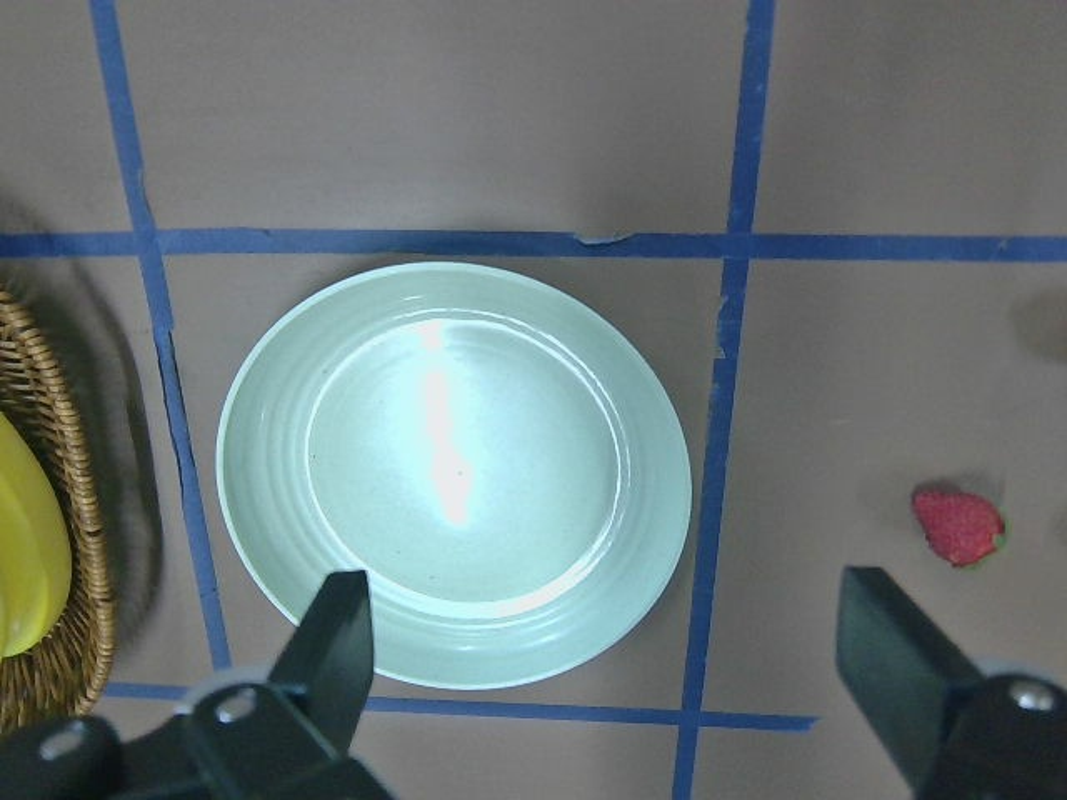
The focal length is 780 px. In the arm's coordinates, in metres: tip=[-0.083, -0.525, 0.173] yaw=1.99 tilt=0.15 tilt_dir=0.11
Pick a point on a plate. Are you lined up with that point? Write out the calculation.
Plate: pixel (442, 429)
Going straight down, the gripper lands at: (602, 359)
Error right in the image ≈ -0.068 m
Error up in the image ≈ -0.034 m
Image right, in the arm's axes = (cos(yaw), sin(yaw)) = (cos(1.99), sin(1.99)) = (-0.407, 0.913)
Image up, in the arm's axes = (-sin(yaw), cos(yaw)) = (-0.913, -0.407)
Move = error right × image right + error up × image up = -0.068 × (-0.407, 0.913) + (-0.034) × (-0.913, -0.407) = (0.059, -0.048) m
Target = tip + move = (-0.083, -0.525) + (0.059, -0.048) = (-0.024, -0.573) m
Length of the move = √(0.059² + (-0.048)²) = 0.076 m
Lined up (within 0.02 m)? 0.076 ≥ 0.02, so no
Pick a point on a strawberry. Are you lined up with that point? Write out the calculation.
Strawberry: pixel (961, 524)
Going straight down, the gripper lands at: (602, 359)
Error right in the image ≈ 0.146 m
Error up in the image ≈ -0.071 m
Image right, in the arm's axes = (cos(yaw), sin(yaw)) = (cos(1.99), sin(1.99)) = (-0.407, 0.913)
Image up, in the arm's axes = (-sin(yaw), cos(yaw)) = (-0.913, -0.407)
Move = error right × image right + error up × image up = 0.146 × (-0.407, 0.913) + (-0.071) × (-0.913, -0.407) = (0.005, 0.162) m
Target = tip + move = (-0.083, -0.525) + (0.005, 0.162) = (-0.078, -0.363) m
Length of the move = √(0.005² + 0.162²) = 0.162 m
Lined up (within 0.02 m)? 0.162 ≥ 0.02, so no
